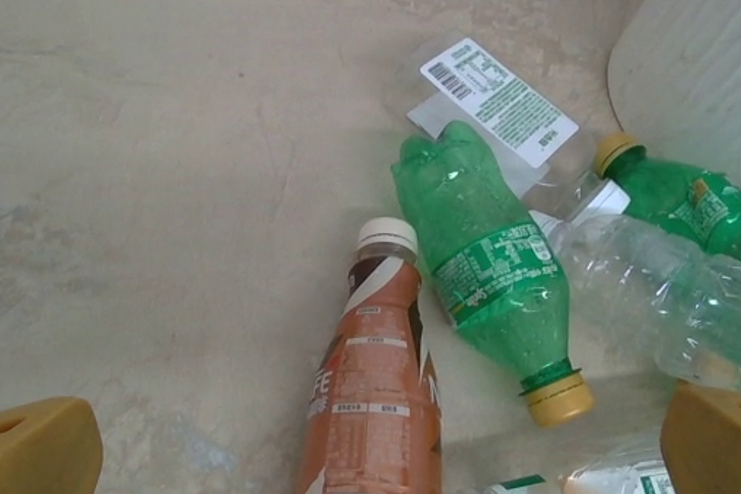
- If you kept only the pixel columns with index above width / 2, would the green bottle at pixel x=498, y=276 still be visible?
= yes
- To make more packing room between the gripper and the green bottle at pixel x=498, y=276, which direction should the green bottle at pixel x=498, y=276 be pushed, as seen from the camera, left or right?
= right
